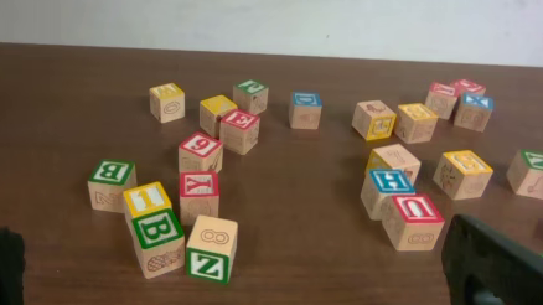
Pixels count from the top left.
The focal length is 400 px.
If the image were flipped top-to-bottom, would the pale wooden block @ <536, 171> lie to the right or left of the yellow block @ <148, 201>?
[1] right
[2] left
[1] right
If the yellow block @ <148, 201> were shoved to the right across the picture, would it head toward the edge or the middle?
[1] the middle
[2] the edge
[1] the middle
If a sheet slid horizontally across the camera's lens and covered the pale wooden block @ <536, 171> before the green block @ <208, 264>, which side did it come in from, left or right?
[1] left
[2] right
[2] right
